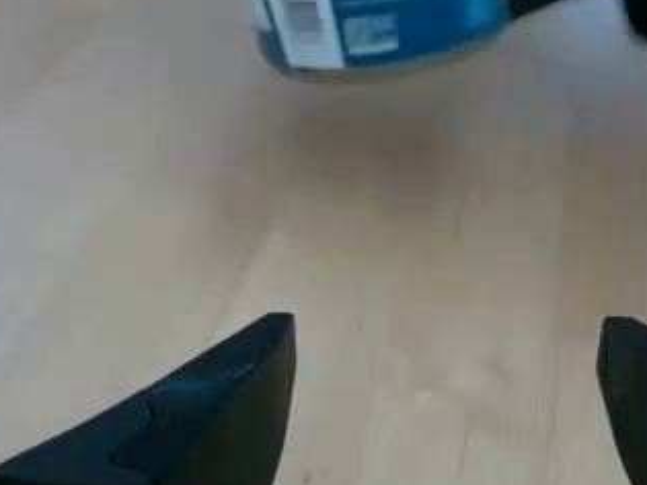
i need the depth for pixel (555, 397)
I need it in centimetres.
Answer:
19.4 centimetres
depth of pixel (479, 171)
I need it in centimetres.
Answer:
24.3 centimetres
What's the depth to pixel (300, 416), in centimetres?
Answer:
17.9 centimetres
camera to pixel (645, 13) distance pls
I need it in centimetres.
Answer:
25.8 centimetres
